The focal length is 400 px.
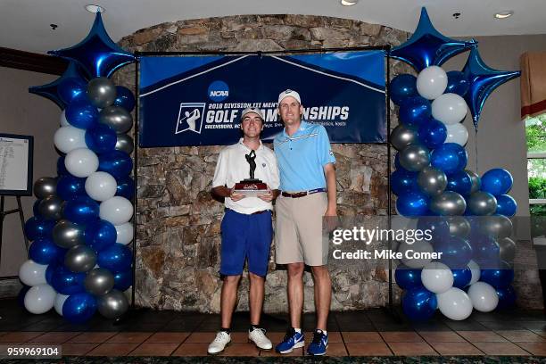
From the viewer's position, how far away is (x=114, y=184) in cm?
367

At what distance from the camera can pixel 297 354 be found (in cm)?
258

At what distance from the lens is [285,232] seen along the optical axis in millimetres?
2707

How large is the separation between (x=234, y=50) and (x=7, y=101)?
2.98 m

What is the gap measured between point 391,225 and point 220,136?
72.7 inches

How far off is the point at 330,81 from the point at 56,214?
9.52 feet

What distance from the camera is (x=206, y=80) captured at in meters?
4.02

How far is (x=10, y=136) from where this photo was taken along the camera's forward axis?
438 centimetres

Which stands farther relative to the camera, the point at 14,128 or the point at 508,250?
the point at 14,128

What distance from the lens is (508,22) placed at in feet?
14.2

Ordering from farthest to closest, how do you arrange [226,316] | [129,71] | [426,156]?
[129,71]
[426,156]
[226,316]

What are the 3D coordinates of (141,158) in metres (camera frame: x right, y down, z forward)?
(-1.35, -0.24, 4.14)

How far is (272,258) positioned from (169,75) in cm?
209

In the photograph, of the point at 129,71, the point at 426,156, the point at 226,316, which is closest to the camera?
the point at 226,316

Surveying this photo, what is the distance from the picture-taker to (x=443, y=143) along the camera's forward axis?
369 cm

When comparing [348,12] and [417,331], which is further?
[348,12]

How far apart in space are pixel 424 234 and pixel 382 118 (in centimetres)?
119

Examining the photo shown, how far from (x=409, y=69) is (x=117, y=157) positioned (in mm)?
3088

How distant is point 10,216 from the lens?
4.82m

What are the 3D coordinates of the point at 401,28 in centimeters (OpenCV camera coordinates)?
(138, -164, 430)

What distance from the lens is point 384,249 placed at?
12.9 ft

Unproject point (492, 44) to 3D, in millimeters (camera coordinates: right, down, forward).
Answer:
(2534, -1595, 4668)

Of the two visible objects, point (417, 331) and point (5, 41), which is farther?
point (5, 41)
